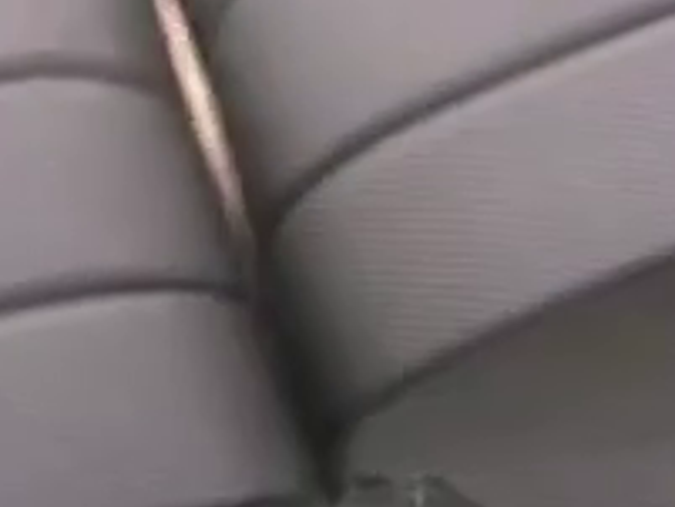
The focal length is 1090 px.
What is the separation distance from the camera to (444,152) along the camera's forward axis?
10.0 centimetres

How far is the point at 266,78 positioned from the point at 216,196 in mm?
14

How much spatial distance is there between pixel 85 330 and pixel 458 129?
1.53 inches

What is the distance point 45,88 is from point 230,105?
19mm

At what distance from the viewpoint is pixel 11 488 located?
97 mm

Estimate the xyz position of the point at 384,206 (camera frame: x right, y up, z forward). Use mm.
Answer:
(4, 4, 101)

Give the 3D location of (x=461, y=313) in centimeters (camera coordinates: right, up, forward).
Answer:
(1.1, -0.6, 9.9)

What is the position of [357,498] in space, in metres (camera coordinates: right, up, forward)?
(0.002, -0.022, 0.097)

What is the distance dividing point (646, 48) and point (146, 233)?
4.9 centimetres

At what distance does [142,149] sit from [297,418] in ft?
0.104

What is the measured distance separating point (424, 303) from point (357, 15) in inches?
1.09

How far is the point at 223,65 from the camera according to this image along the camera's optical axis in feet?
0.369

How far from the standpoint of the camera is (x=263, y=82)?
0.355 ft

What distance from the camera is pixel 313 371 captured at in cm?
10.9

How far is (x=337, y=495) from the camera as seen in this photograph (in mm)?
113

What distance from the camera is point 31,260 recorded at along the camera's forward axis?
0.100 metres

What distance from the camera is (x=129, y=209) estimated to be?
0.106 m

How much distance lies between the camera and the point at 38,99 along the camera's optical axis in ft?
0.348
